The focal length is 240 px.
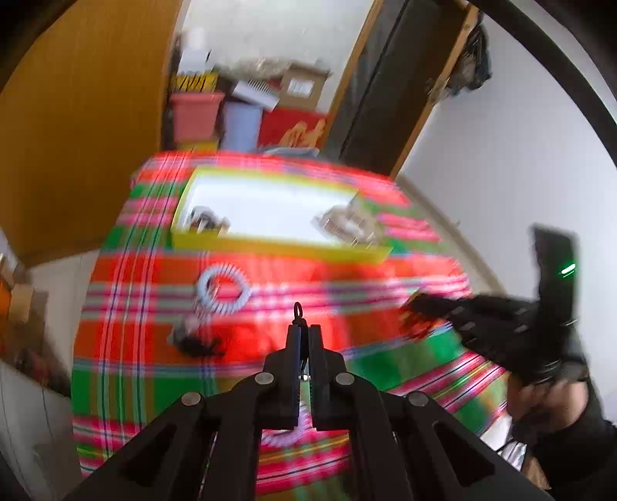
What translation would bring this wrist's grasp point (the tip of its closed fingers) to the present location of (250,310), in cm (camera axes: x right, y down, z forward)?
(-5.5, 0.7, 9.8)

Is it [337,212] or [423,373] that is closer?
[423,373]

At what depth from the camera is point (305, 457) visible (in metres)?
0.149

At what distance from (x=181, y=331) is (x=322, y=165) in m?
0.460

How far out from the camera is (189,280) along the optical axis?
0.746ft

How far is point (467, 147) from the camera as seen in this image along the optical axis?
52.77 inches

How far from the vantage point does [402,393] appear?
0.210 m

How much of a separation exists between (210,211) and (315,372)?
274mm

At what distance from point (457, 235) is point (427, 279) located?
1.662 m

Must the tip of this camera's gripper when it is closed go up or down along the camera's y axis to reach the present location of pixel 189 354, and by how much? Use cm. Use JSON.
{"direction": "down", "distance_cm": 3.7}

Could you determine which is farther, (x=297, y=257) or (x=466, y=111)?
(x=466, y=111)

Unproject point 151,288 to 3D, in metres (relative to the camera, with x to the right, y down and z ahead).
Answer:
(-0.158, 0.020, 0.206)

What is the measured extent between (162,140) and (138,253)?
0.632 m

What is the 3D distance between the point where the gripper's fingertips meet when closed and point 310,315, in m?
0.116

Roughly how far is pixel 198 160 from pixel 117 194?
0.491 m

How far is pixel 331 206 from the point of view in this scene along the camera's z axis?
39.4cm

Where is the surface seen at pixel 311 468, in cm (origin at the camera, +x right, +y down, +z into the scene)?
(0.5, 16.4, 14.3)

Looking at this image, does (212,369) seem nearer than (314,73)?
Yes

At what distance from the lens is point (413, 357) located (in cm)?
24.4

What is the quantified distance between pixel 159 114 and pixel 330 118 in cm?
105.8

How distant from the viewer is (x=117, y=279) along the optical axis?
0.195 meters

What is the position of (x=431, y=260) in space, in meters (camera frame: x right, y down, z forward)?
(0.228, -0.015, 0.387)

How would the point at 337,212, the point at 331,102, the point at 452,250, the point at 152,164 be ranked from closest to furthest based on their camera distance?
the point at 337,212 → the point at 152,164 → the point at 331,102 → the point at 452,250

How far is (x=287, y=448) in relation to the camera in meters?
0.152

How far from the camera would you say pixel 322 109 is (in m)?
1.209

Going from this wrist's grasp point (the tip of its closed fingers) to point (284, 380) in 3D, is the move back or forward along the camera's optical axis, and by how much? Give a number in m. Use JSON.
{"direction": "back", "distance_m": 0.054}

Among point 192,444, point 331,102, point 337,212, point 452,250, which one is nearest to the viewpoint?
point 192,444
